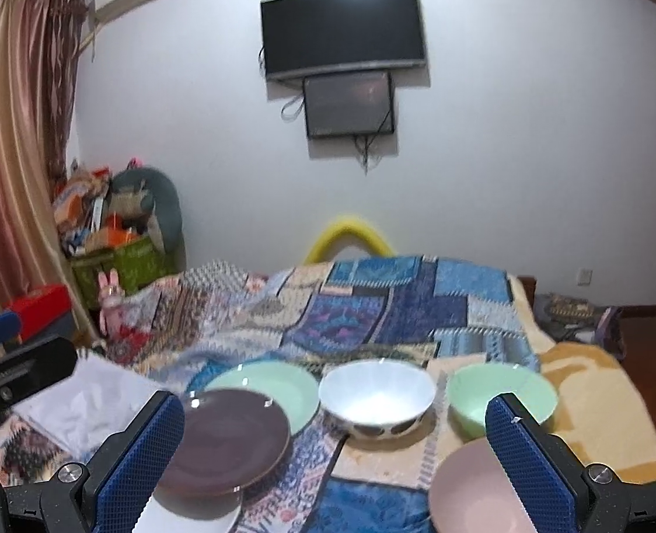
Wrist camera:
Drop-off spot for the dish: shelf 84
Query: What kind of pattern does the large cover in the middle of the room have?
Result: Multicoloured patchwork
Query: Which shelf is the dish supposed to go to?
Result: Shelf 84
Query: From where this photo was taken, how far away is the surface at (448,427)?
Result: roughly 396 mm
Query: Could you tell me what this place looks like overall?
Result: It looks like a bedroom with a plain pale wall, a curtain on the left and a dark screen mounted high up. Several plates and bowls are laid out on a patchwork-covered surface. A pile of toys and other items sits in the corner on the left.
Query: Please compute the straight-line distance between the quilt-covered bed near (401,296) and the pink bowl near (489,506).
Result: roughly 628 mm
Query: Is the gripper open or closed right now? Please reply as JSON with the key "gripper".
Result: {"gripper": "open"}
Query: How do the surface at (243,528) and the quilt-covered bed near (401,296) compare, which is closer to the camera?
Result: the surface at (243,528)
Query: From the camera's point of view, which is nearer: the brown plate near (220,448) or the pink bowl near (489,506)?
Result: the pink bowl
